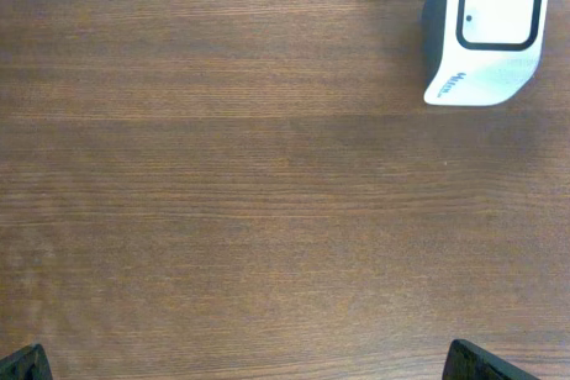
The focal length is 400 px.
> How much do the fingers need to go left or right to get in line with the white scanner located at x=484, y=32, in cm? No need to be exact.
Right by 21 cm.
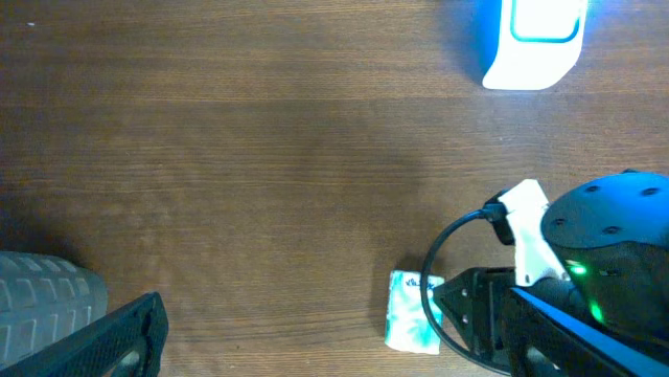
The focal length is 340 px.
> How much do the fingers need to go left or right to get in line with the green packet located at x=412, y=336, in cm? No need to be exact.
Right by 8 cm.
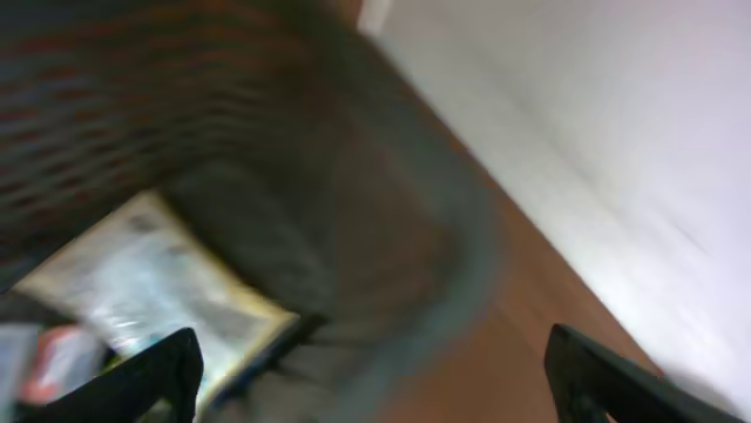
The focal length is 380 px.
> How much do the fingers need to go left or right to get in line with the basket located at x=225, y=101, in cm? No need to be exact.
Left by 15 cm.
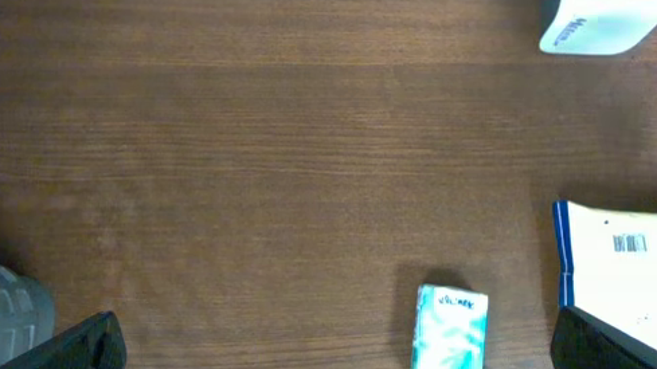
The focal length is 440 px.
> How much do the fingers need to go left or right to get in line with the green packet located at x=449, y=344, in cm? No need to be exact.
Right by 8 cm.
